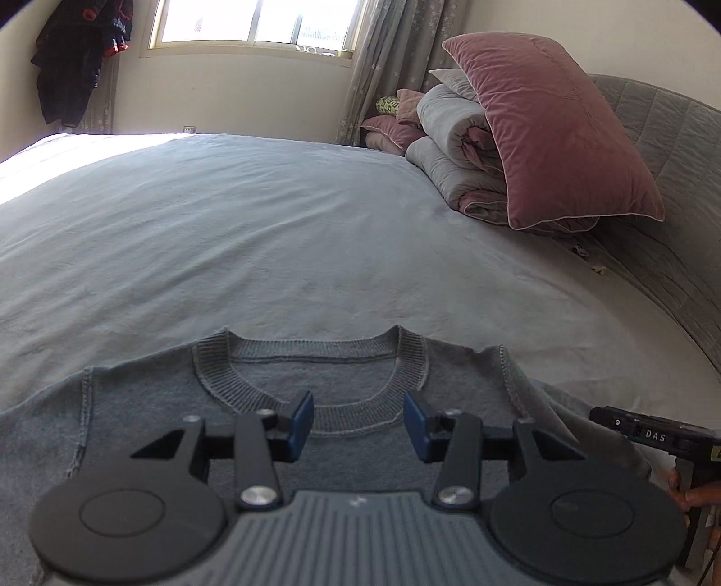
How much further from the camera does the spot at pixel 593,313 appear to be than the spot at pixel 262,447 in cm? Return JSON.
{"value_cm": 39.1}
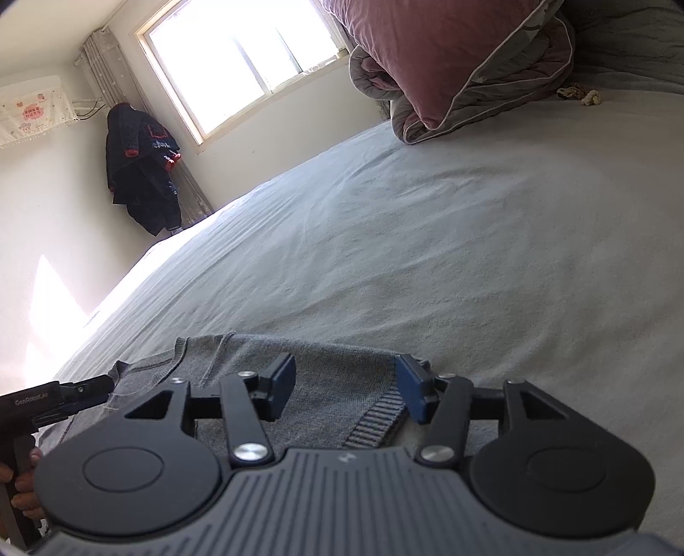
How much further from the camera does the spot at pixel 191,169 appear to be than the spot at pixel 302,16 in cm? Return JSON.
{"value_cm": 56.3}
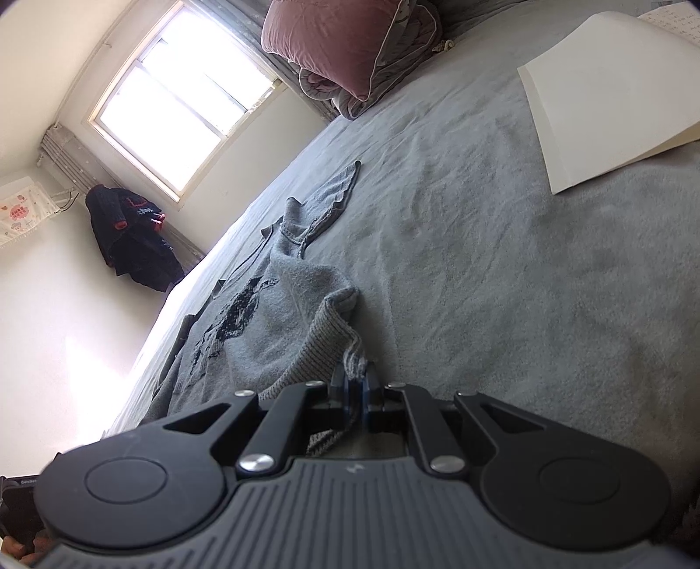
How much further from the camera does the spot at pixel 201,219 appear to be than the spot at pixel 519,390 in cm? Return JSON.
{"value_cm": 244.8}
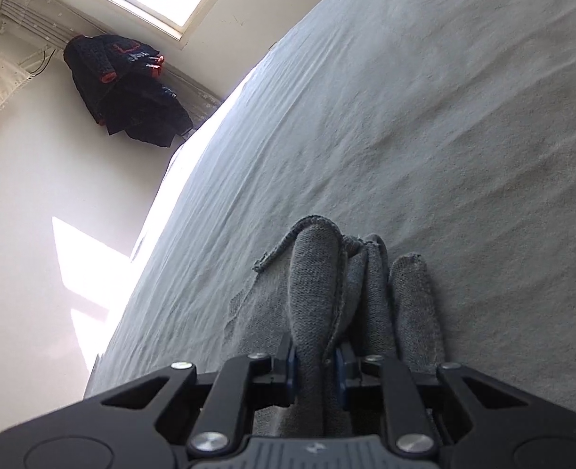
How much further from the camera does the spot at pixel 448,149 appear to be than the spot at pixel 570,211 in cm? Return JSON.
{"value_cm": 9.1}
